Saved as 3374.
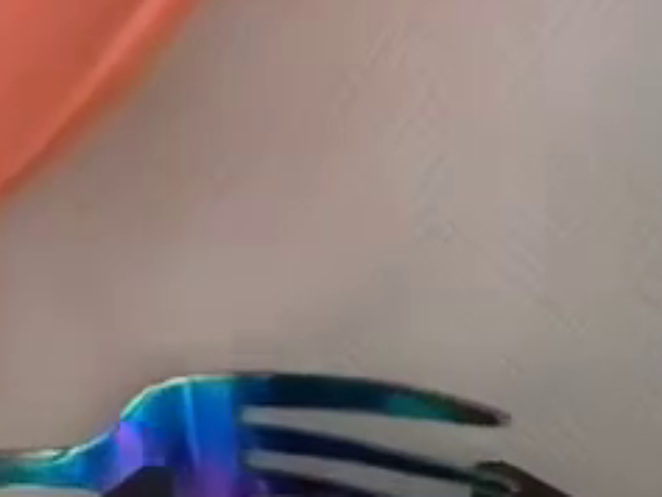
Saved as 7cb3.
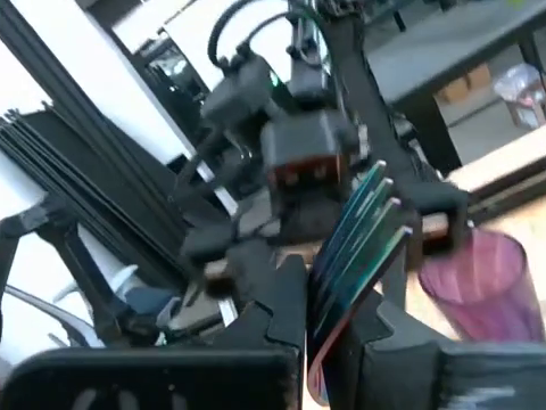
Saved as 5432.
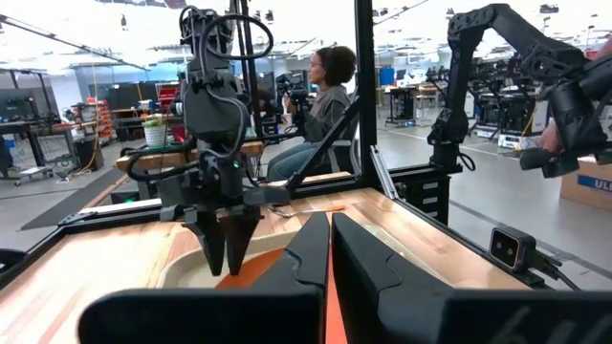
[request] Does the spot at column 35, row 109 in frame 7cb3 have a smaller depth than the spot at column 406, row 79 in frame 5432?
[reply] yep
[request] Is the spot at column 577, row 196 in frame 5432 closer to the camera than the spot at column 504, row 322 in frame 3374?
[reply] nope
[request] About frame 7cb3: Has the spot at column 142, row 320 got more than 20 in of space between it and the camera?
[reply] yep
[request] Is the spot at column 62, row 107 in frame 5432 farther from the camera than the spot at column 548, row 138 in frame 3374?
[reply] yep
